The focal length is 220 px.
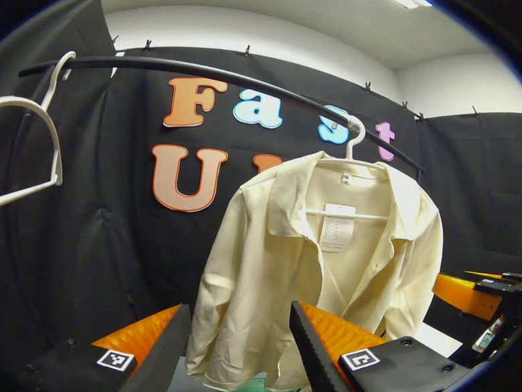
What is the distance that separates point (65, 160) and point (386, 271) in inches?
36.83

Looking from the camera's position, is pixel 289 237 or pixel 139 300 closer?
pixel 289 237

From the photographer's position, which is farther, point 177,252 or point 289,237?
point 177,252

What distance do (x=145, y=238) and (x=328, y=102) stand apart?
1.215m

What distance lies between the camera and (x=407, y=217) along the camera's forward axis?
11.17 inches

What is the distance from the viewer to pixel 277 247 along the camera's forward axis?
33.2 centimetres

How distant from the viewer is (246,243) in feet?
1.091

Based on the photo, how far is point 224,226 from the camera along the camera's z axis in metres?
0.363

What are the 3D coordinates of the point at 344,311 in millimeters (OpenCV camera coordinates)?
(159, 234, 318)

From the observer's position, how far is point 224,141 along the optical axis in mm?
864

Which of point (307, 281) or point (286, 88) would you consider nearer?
point (307, 281)

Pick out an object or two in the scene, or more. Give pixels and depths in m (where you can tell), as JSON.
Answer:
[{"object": "black rail", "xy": [214, 75], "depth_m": 0.212}, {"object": "cream shirt", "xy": [321, 266], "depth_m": 0.272}, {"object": "white hanger", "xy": [349, 154]}]

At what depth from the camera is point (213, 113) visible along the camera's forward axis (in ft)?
2.813

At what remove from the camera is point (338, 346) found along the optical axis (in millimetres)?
73

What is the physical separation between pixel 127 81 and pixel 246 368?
130.2 centimetres

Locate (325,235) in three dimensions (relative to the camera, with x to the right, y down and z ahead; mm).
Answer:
(104, 70, 328)

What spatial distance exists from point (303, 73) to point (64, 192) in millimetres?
1314

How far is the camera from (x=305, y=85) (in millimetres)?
1024
